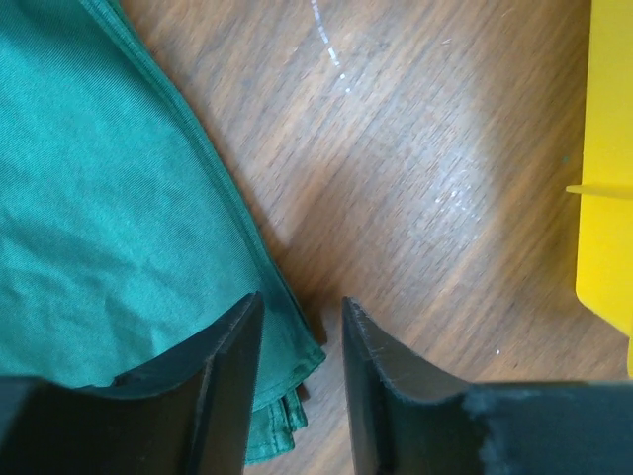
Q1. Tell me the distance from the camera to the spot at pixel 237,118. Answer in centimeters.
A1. 15.0 centimetres

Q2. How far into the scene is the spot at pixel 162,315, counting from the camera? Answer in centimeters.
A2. 16.4 centimetres

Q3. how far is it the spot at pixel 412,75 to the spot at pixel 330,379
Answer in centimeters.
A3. 13.0 centimetres

